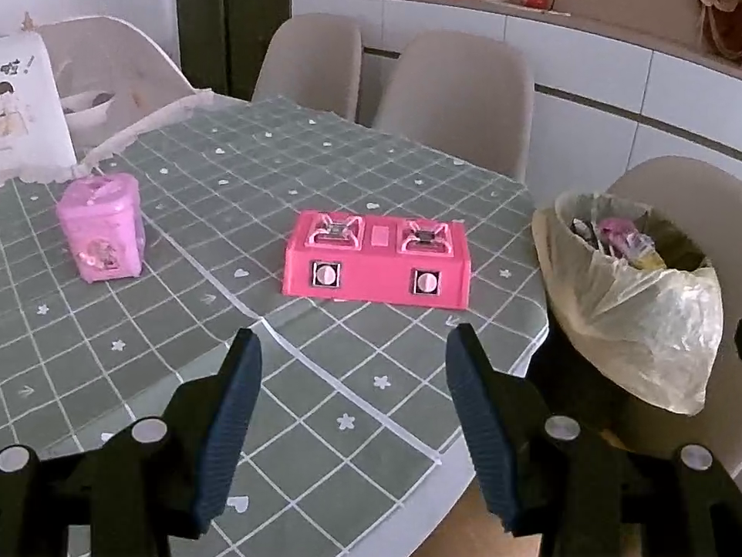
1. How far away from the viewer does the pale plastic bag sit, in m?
0.383
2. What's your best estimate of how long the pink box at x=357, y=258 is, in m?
0.174
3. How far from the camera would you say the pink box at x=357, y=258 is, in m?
0.440
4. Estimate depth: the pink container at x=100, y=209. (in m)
0.403
